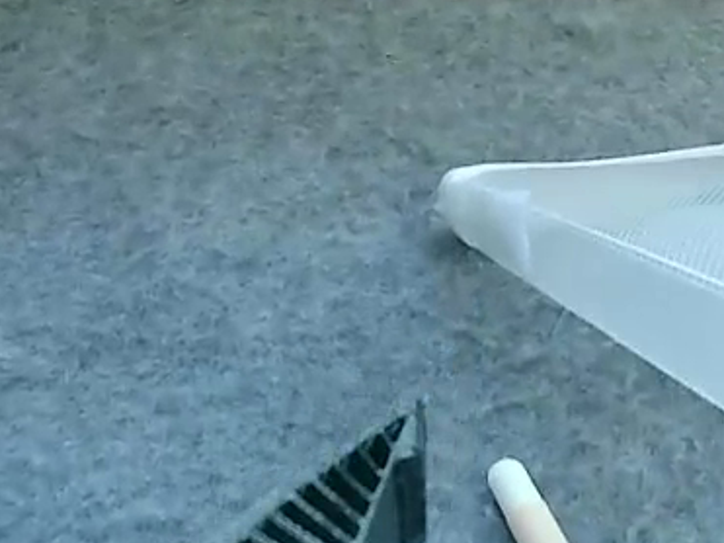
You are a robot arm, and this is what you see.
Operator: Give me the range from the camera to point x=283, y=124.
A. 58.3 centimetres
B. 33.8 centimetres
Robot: B. 33.8 centimetres
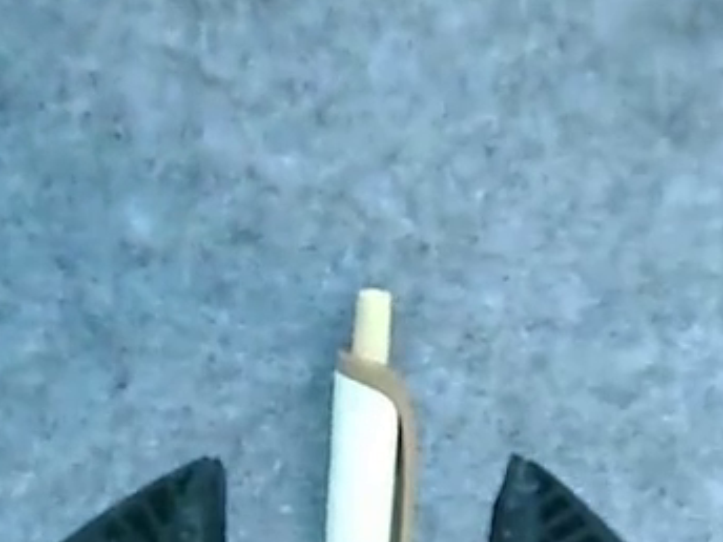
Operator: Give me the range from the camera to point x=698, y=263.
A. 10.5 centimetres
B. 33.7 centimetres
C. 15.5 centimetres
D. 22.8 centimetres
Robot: C. 15.5 centimetres
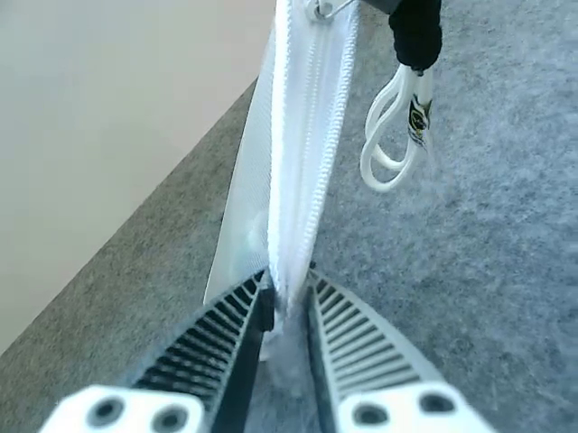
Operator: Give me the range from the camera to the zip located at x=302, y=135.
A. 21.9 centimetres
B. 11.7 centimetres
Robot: B. 11.7 centimetres
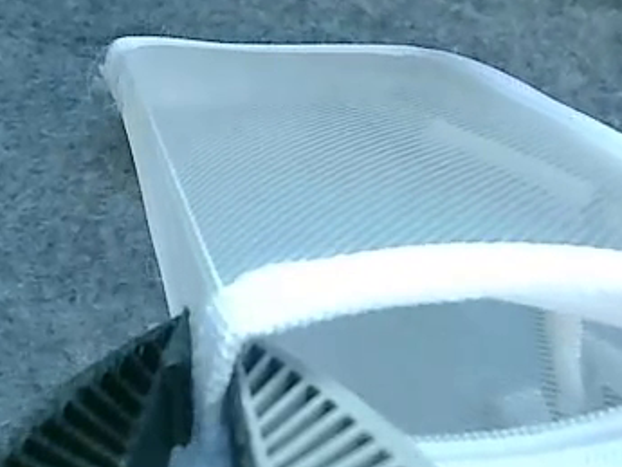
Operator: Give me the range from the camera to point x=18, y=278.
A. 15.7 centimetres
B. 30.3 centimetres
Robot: B. 30.3 centimetres
